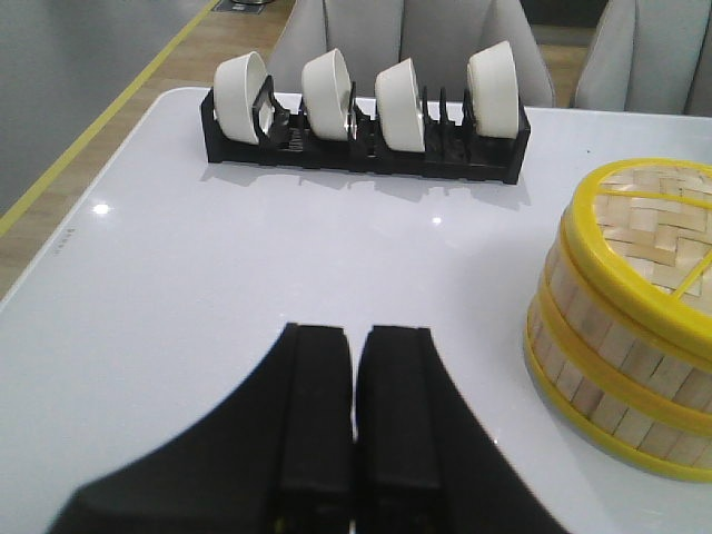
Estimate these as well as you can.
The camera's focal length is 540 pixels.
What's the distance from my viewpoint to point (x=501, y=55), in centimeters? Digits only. 64.9
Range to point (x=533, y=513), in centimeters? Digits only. 6.8
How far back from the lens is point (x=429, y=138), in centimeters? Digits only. 73.6
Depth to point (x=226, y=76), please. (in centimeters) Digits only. 67.1
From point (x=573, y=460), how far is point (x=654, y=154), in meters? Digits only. 0.533
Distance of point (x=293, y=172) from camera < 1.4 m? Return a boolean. true
